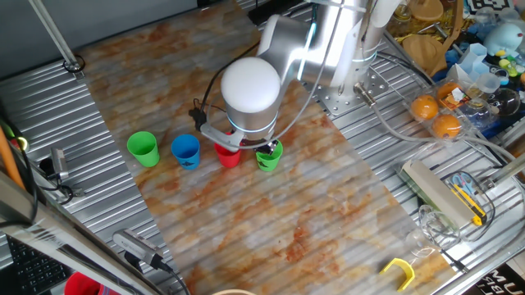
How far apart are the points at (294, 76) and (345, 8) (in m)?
0.135
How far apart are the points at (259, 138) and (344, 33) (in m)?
0.265
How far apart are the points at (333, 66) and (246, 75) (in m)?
0.167
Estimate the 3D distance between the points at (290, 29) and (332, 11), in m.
0.075
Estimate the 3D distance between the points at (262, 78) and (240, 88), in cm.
3.5
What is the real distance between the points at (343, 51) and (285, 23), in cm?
11.1
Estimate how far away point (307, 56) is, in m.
0.643
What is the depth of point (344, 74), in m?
0.650
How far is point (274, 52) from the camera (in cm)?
62.2
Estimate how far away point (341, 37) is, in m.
0.629
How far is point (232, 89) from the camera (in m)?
0.567
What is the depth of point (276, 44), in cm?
62.9
